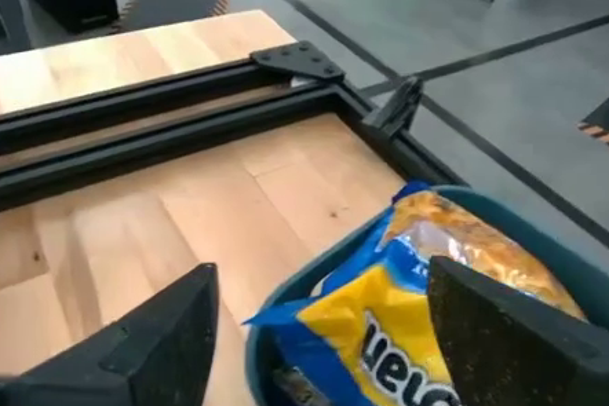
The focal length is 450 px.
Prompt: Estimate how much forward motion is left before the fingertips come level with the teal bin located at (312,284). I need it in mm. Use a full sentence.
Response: Moving straight along its axis, the tool tip reaches the level of the teal bin located at (312,284) after 59 mm.

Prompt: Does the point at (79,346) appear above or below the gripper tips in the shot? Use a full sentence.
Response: In the shot, the point at (79,346) is below the gripper tips.

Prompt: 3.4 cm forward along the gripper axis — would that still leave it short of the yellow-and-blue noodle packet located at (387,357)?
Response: no

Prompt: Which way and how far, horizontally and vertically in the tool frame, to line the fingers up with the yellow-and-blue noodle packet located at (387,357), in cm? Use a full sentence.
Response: The in-plane displacement from the gripper axis to the yellow-and-blue noodle packet located at (387,357) amounts to 2.4 cm right and 3.4 cm down.

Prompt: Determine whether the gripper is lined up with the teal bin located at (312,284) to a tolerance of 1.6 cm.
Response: no

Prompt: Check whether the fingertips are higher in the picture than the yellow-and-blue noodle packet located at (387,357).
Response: Yes.

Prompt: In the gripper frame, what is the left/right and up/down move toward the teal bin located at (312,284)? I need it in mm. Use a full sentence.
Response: The in-plane displacement from the gripper axis to the teal bin located at (312,284) amounts to 4 mm right and 33 mm down.

